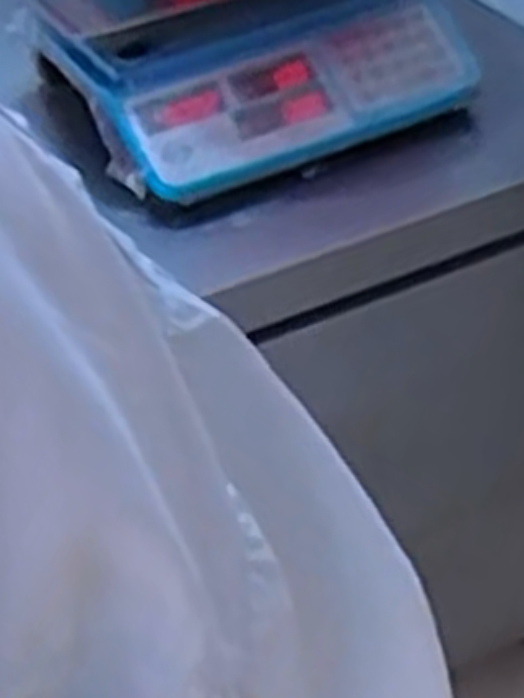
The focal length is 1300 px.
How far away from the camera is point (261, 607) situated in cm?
27.0

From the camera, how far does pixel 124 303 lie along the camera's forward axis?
24.3 centimetres

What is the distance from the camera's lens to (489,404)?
1.596 meters

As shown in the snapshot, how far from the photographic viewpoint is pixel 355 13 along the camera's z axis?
4.233 ft

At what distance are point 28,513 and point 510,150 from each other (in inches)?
42.82

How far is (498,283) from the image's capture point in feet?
4.605

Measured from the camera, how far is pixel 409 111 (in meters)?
1.276

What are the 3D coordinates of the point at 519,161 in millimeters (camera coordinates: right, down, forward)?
(242, -174, 1228)

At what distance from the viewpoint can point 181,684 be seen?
0.237 meters

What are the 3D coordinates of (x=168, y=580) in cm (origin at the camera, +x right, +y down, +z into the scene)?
(-1.6, 4.1, 22.7)

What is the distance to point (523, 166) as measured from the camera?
1.227 meters

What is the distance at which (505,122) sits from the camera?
49.52 inches

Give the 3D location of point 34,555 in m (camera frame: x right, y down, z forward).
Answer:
(-0.035, 0.032, 0.203)
